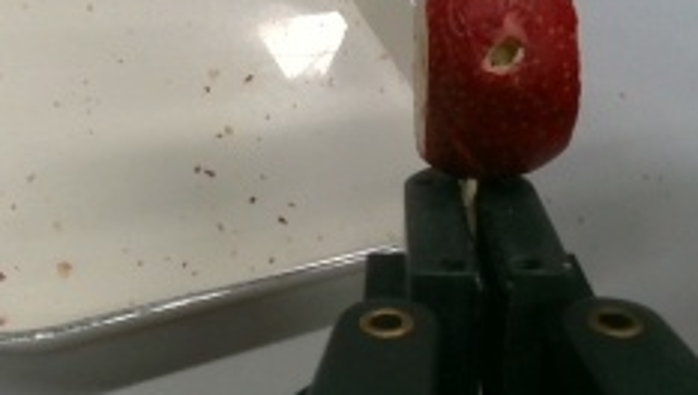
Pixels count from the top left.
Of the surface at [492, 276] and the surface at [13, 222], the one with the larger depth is the surface at [13, 222].
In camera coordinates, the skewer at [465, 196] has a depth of 9.6 cm.
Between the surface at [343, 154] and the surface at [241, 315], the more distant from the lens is the surface at [343, 154].
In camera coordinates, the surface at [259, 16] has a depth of 21.5 cm.
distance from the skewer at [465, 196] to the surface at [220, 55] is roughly 12.3 cm
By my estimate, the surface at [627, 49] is 26.9 cm from the camera.
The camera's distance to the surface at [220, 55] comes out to 19.7 cm.
